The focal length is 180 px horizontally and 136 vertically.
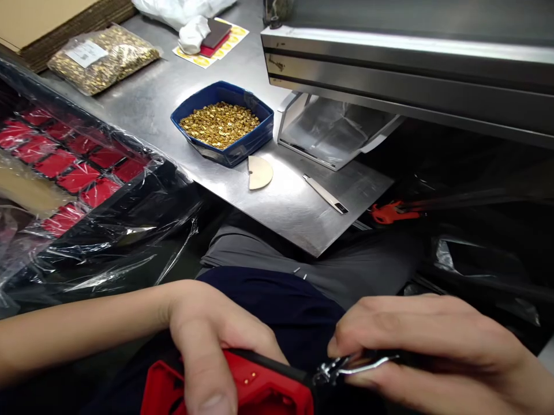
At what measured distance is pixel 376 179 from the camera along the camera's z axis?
1.397ft

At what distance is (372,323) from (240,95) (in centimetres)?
47.8

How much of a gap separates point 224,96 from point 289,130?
0.17 metres

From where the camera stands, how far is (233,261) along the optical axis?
0.38 metres

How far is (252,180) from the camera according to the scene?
0.39 metres

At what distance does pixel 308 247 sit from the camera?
38.0cm

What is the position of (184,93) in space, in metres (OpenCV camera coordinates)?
(-0.227, -0.372, 0.420)

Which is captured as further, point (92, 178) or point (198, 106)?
point (92, 178)

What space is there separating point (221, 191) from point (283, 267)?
10.21 inches

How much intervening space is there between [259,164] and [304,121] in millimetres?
161

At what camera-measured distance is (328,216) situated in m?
0.40

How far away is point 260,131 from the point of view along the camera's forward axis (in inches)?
13.84

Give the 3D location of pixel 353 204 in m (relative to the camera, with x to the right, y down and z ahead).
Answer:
(0.166, -0.009, 0.408)

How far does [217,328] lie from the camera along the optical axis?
0.404 feet

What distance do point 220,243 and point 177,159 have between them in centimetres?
28.0

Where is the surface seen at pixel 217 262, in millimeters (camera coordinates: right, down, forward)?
(-128, 157, 376)

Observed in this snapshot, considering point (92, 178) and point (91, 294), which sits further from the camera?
point (92, 178)

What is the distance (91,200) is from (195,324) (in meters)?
0.48

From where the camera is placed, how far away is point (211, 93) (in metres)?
0.35

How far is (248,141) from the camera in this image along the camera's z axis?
0.35 metres
